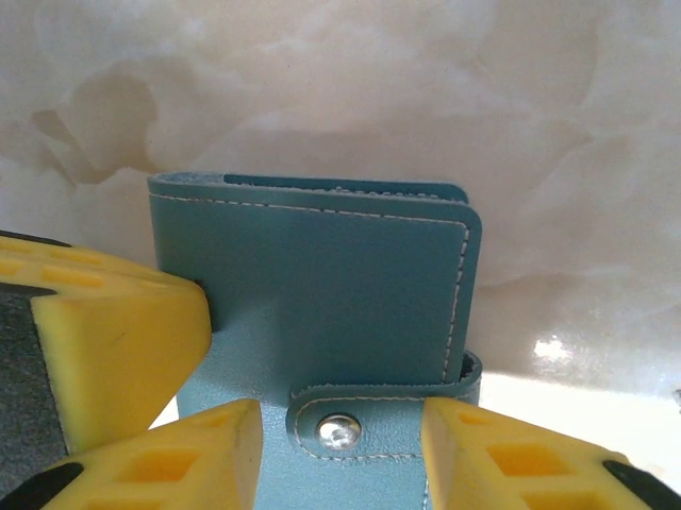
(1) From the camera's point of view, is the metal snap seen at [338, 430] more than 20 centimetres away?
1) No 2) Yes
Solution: 1)
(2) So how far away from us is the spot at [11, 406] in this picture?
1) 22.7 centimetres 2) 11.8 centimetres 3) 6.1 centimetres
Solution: 3)
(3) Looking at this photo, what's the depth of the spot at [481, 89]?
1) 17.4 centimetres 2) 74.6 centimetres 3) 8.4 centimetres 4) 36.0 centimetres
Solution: 3)
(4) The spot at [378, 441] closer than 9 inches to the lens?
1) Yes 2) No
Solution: 1)
